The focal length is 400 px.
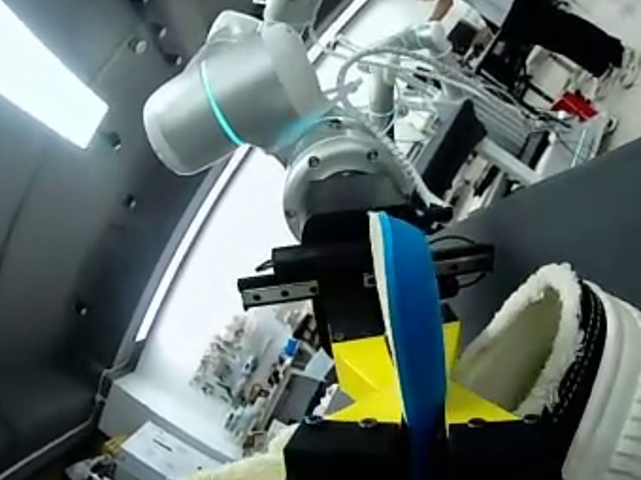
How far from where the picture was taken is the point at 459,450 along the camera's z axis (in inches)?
2.73

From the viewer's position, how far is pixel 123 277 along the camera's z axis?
422.8 centimetres

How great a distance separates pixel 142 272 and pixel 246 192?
59.52 inches

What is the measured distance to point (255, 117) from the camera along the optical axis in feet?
1.050

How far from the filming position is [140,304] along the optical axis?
166.60 inches

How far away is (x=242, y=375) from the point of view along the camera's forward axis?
4.335 meters

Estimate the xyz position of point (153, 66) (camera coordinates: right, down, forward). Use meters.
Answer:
(-1.689, -1.594, 3.336)

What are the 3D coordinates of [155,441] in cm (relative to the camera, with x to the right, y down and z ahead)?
(-188.3, 205.9, 360.2)

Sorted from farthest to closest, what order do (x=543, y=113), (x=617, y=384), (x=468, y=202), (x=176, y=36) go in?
(x=176, y=36), (x=468, y=202), (x=543, y=113), (x=617, y=384)

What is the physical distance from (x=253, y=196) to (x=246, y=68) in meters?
4.279

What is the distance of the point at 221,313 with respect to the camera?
14.524ft

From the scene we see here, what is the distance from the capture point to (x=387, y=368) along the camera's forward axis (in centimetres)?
13.5

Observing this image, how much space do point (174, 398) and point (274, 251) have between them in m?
4.915

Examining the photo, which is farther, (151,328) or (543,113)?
(151,328)

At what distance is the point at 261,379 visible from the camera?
14.147 ft

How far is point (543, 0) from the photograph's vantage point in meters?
1.667

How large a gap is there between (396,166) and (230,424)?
4.660m

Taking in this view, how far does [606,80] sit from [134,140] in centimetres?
407.6

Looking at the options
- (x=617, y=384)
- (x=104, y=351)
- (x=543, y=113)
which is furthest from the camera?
(x=104, y=351)

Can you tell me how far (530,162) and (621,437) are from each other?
1.702 meters

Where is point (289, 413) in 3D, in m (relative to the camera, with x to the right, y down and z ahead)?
(-0.421, 1.873, 4.090)

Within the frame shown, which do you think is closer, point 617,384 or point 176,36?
point 617,384

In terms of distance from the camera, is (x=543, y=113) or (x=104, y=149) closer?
(x=543, y=113)
